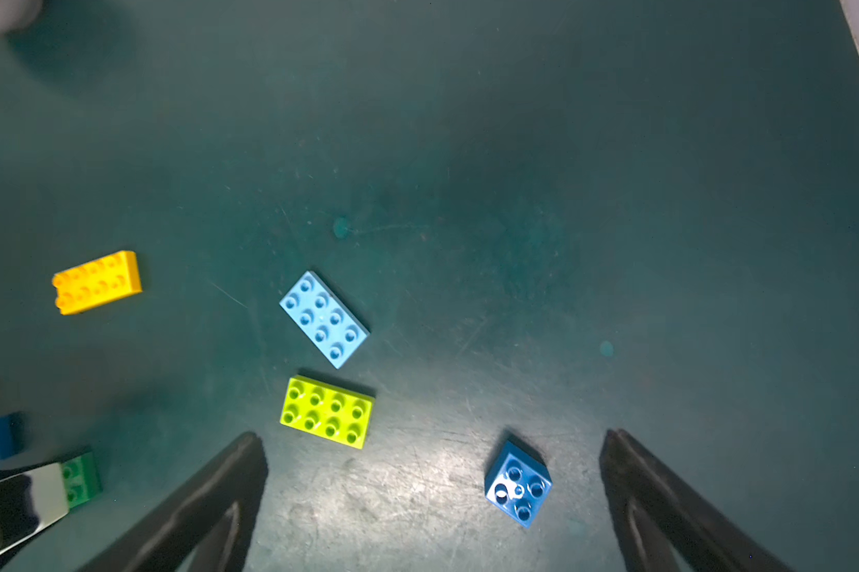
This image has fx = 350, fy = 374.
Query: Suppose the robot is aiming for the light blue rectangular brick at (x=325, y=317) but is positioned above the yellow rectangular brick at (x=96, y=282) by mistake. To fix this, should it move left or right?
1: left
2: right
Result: 2
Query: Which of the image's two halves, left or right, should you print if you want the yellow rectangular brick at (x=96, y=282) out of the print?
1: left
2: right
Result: 2
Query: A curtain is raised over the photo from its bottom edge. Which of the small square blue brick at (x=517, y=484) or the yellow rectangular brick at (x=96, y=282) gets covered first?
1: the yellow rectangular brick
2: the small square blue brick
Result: 2
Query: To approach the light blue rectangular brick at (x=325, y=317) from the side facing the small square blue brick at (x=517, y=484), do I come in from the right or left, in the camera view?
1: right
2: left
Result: 1
